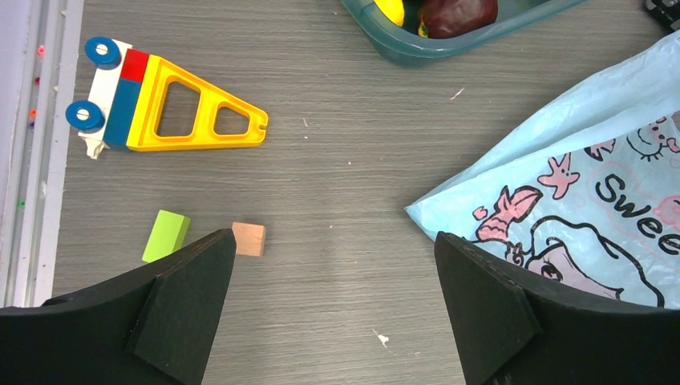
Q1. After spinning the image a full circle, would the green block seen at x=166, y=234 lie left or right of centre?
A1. Left.

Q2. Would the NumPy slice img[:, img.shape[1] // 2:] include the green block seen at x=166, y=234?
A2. No.

